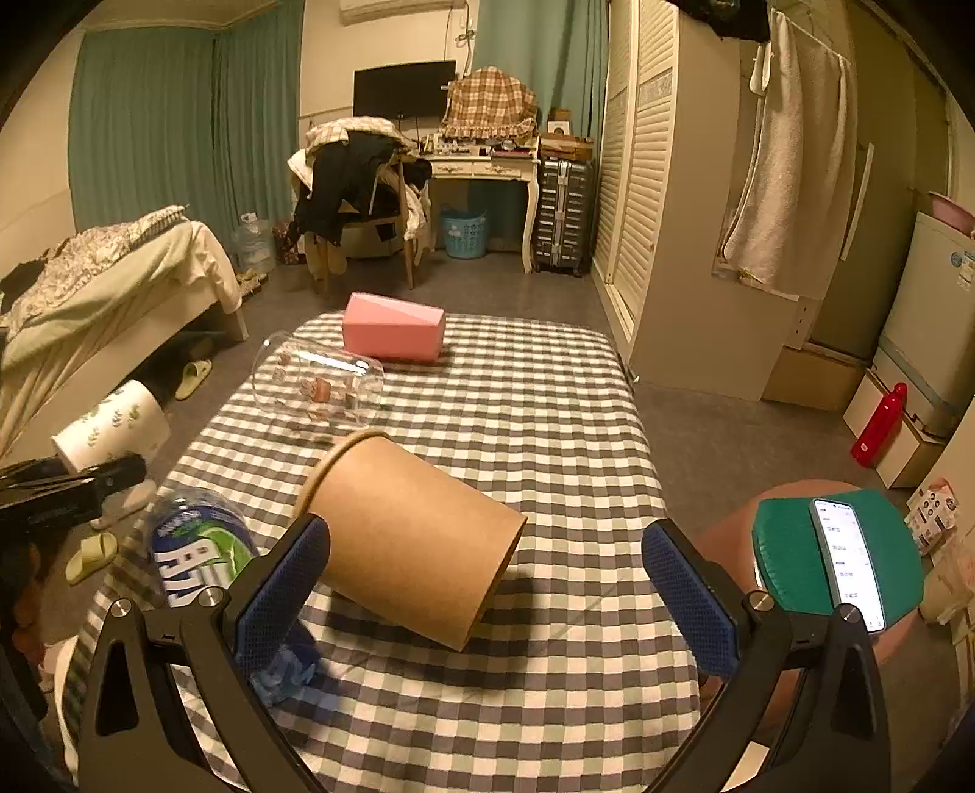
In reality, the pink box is 6 cm wide.
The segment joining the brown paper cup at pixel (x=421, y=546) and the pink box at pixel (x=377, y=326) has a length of 26 cm.
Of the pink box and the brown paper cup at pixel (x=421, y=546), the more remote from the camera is the pink box.
